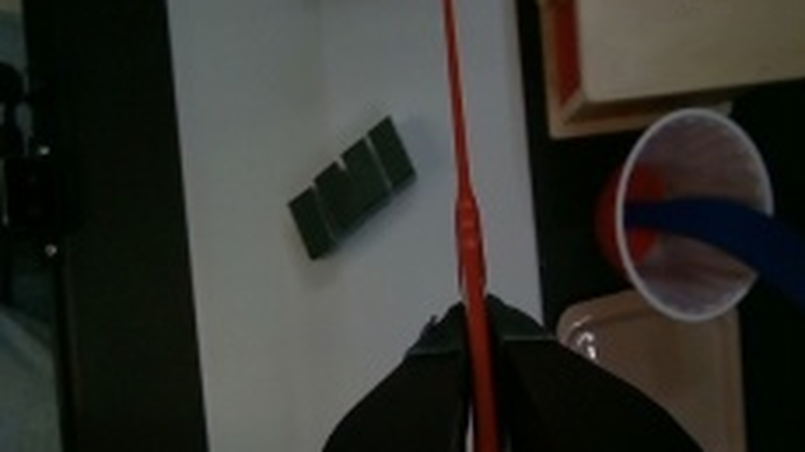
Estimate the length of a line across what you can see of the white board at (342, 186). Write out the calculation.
Actual span ≈ 27.0 cm
Edges: (188, 201), (526, 169)
Span in pixels = √((526 − 188)² + (201 − 169)²) = 340 px
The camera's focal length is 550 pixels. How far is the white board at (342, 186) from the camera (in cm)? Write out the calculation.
Distance from the camera = focal length × actual span / span in pixels = 550 × 27.0 / 340 = 43.7 cm
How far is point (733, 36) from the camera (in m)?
0.34
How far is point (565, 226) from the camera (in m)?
0.44
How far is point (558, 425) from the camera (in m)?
0.08
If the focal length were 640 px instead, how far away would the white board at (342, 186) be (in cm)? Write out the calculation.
Distance from the camera = focal length × actual span / span in pixels = 640 × 27.0 / 340 = 50.8 cm
